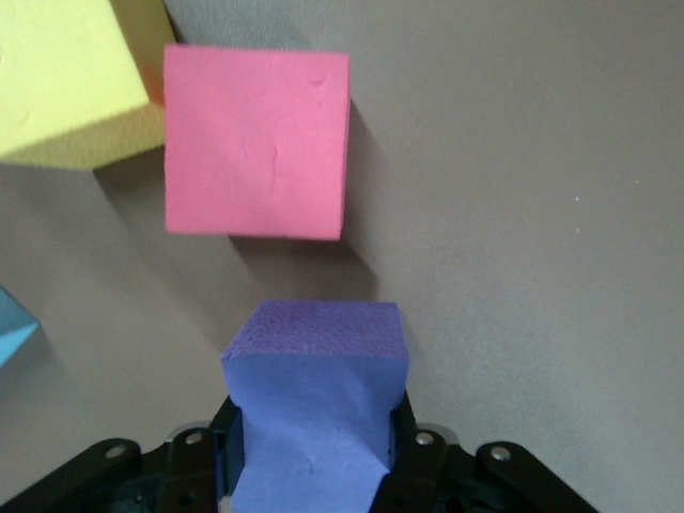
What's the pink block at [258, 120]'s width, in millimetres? 58 mm
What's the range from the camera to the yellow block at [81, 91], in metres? Looks like 0.132 m.
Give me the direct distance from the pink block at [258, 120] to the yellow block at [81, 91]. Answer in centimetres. About 5.8 cm, straight-line.
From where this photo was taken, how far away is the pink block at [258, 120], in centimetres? Its depth is about 13.3 cm.
